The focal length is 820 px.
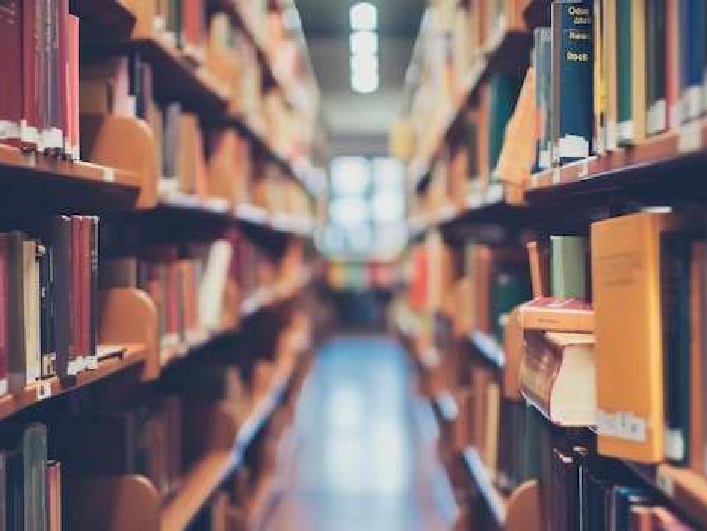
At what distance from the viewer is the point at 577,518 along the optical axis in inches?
61.6

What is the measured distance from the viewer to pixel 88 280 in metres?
1.64

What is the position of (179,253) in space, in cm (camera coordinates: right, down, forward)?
(-55, -4, 259)

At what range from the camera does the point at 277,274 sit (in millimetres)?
5059

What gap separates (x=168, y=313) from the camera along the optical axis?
2.30 m

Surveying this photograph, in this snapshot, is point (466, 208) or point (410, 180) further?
point (410, 180)

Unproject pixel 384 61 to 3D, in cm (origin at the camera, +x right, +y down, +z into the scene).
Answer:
(29, -188, 761)

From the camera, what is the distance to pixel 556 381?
1415 millimetres

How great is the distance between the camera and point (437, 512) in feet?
11.8

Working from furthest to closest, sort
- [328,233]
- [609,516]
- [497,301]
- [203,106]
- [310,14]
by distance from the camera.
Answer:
[328,233] > [310,14] > [203,106] > [497,301] > [609,516]

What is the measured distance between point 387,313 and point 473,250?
8.20 meters

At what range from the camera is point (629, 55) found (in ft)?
4.19

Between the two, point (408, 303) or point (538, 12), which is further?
point (408, 303)

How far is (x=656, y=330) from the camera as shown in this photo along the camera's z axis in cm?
115

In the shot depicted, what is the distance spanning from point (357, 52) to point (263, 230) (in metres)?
3.14

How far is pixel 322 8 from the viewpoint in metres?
6.16

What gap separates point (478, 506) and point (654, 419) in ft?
5.82

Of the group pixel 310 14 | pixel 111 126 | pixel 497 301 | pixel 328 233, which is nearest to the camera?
pixel 111 126

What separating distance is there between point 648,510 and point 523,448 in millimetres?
935

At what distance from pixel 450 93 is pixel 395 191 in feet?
25.5

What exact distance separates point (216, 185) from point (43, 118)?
151 centimetres

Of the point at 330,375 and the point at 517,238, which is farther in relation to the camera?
the point at 330,375

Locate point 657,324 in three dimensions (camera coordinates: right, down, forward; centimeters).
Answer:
(43, 8, 115)
